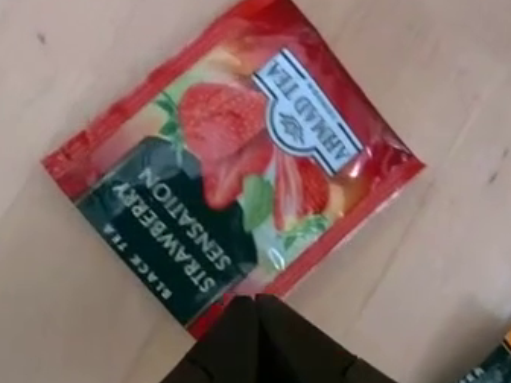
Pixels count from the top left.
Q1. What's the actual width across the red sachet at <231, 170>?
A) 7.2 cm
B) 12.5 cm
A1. A) 7.2 cm

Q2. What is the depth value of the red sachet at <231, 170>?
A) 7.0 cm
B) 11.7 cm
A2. B) 11.7 cm

